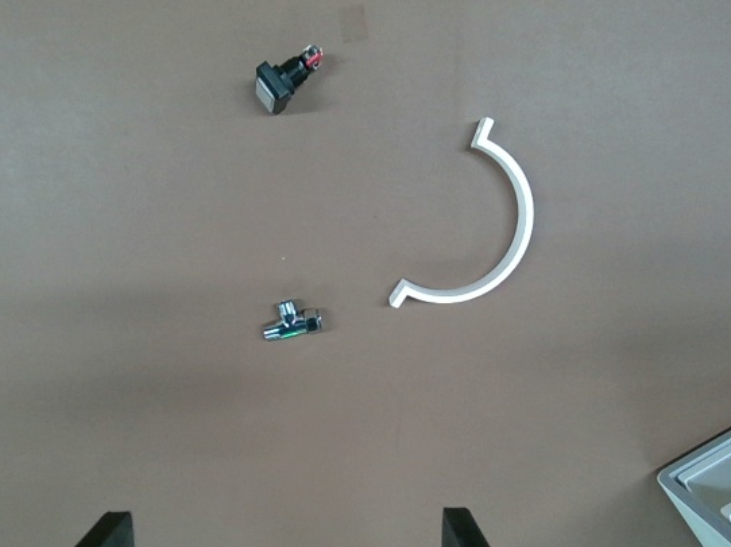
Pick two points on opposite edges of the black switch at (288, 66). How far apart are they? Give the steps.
Physical span ~ 6.0 cm
Opposite edges: (259, 101), (305, 47)
Apparent span = sqrt((305 - 259)**2 + (101 - 47)**2) = 71 px
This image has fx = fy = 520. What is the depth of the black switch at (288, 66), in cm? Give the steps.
Depth = focal length * physical span / apparent span = 520 * 6.0 / 71 = 43.9 cm
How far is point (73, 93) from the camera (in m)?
0.490
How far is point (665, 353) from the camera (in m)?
0.544
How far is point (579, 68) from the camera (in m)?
0.475
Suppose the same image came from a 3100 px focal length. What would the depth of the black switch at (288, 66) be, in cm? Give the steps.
Depth = focal length * physical span / apparent span = 3100 * 6.0 / 71 = 262.0 cm
